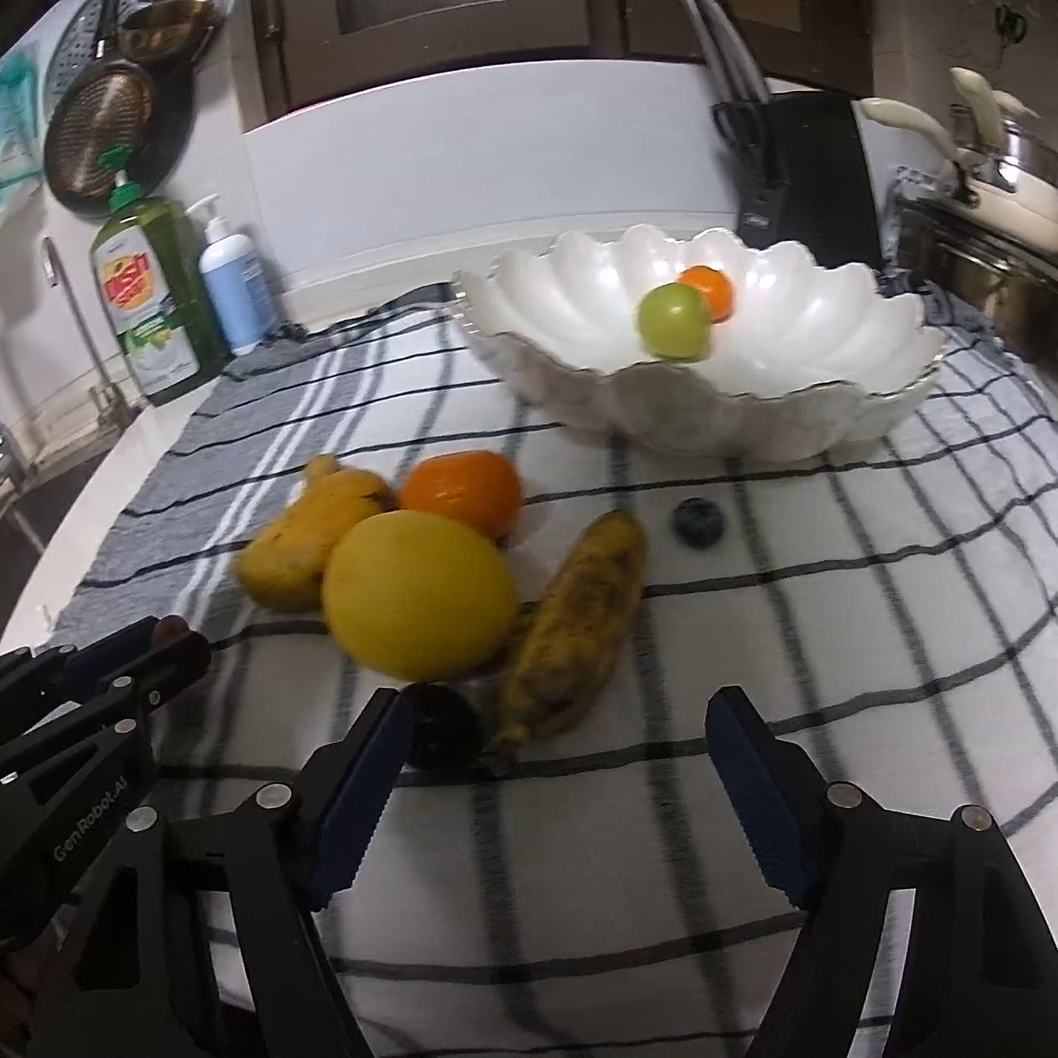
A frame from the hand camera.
> would the blueberry be more than 1 cm across
(yes/no)
yes
> Before I do anything, I need to know how wide the spotted banana is. [centimetres]
3.0 cm
> What's the depth of the dark round fruit at [443, 725] in this frame in centimetres?
13.4 cm
> Please report the distance between the lens and the blueberry. [centimetres]
18.9 cm
> At what distance from the camera does the spotted banana appear in centimetres?
14.7 cm
> Tell me how far into the scene the green fruit at [675, 320] sits, measured from the camera. [centimetres]
26.6 cm
